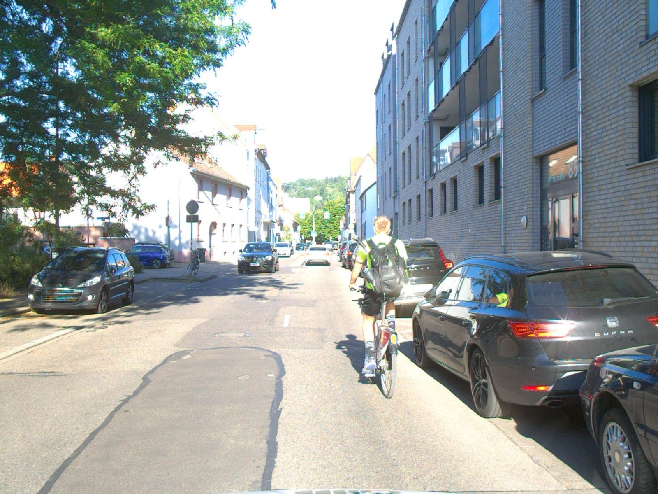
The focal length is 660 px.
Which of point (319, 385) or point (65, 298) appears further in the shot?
point (65, 298)

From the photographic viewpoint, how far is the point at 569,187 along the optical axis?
14.3 metres

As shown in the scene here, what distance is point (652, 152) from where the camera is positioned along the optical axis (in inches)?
424

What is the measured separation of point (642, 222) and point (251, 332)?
6.67 metres

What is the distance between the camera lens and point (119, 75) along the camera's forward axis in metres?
10.8

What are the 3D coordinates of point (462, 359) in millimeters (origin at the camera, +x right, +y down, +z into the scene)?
(1396, 1125, 7002)

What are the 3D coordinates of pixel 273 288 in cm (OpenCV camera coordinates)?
(-192, 136, 2289)

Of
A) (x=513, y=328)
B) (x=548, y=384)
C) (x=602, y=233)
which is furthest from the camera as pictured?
(x=602, y=233)

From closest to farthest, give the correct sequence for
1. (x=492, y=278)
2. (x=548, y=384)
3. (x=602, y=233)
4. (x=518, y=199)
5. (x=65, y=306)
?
(x=548, y=384) < (x=492, y=278) < (x=602, y=233) < (x=65, y=306) < (x=518, y=199)

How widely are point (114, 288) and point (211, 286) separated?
833 centimetres

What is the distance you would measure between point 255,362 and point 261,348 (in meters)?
1.17

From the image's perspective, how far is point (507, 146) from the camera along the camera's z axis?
18.0 metres

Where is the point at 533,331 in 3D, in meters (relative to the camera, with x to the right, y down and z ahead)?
(1.69, 0.66, 5.55)

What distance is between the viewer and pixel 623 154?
11220mm

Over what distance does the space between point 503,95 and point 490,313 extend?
13.1m

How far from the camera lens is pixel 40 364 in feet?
29.7

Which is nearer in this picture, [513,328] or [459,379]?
[513,328]

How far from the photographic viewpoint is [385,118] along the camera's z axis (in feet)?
165

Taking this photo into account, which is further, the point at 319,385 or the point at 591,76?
the point at 591,76

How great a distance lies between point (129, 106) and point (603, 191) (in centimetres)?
865

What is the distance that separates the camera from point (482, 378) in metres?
6.49

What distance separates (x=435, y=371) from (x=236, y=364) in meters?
2.55

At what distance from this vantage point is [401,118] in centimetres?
4091
